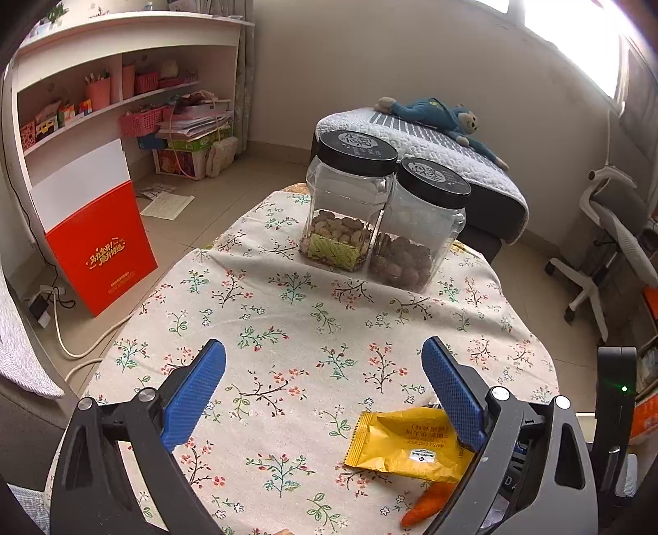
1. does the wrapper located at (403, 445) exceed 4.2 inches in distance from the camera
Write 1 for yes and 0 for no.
1
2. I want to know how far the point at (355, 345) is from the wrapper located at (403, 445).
approximately 4.8 inches
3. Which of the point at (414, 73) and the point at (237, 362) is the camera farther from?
the point at (414, 73)
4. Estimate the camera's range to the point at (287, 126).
approximately 43.2 inches
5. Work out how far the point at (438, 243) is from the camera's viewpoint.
approximately 11.3 inches
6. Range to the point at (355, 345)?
approximately 10.7 inches
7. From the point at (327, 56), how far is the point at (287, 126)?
approximately 16.3 inches
